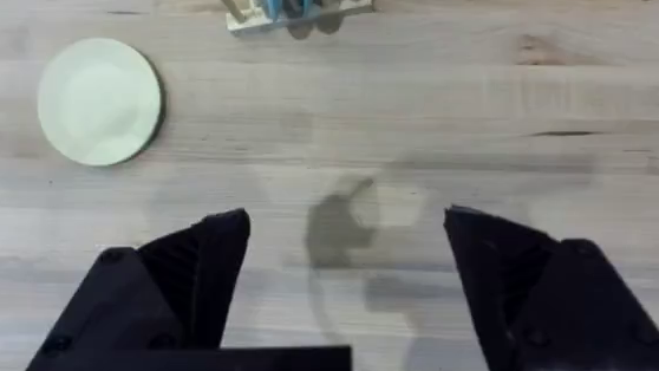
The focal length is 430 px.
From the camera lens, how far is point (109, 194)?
1.319 feet

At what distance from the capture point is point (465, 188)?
1.210ft

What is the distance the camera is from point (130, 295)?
0.417 feet

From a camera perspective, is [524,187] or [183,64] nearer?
[524,187]

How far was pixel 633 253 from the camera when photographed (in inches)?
13.93

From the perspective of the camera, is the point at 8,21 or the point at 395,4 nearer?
the point at 395,4

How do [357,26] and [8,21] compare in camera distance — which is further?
[8,21]

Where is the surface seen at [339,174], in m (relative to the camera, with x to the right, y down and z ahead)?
(0.009, -0.010, 0.380)

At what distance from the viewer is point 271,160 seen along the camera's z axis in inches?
15.23

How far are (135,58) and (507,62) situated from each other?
331 millimetres

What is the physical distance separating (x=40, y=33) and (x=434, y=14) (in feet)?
1.19

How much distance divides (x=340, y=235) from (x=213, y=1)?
9.44 inches

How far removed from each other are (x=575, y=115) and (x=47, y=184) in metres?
0.48

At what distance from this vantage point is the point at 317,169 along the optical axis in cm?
38.2

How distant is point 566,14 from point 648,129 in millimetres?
119

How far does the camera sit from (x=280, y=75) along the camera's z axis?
0.39m

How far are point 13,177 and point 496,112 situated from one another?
1.455 ft

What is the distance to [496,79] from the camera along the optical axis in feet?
1.20

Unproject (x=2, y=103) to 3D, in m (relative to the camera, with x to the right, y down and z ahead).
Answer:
(-0.305, -0.077, 0.414)

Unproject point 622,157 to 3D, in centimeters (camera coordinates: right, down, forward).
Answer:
(24.8, -2.3, 35.6)

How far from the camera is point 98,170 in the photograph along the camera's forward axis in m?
0.40
